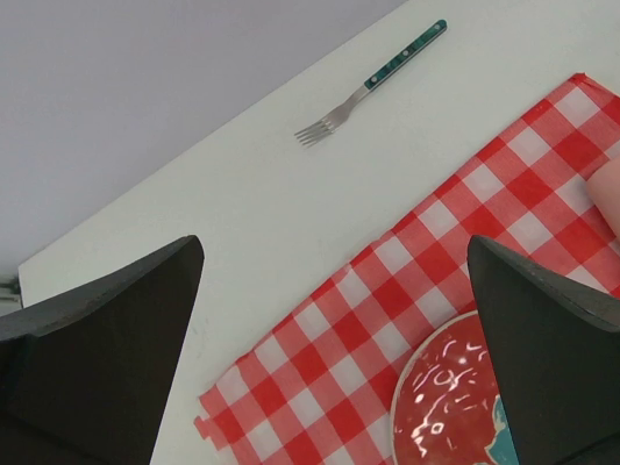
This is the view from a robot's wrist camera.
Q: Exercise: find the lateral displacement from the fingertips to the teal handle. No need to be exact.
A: Right: 6 centimetres
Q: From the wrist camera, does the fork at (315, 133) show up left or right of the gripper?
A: Left
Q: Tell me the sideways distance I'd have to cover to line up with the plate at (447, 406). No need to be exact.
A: Right: 10 centimetres
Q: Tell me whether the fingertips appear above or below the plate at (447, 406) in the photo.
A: Above
